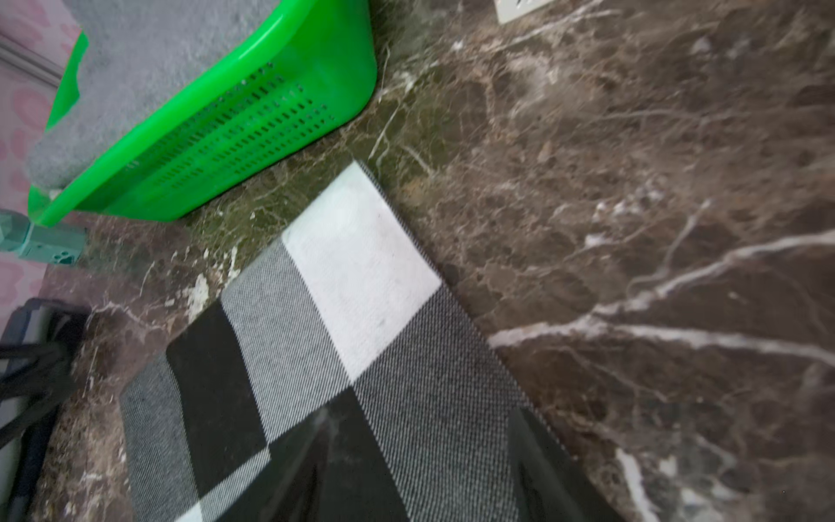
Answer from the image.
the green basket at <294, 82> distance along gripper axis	15.4 cm.
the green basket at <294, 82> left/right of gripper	Left.
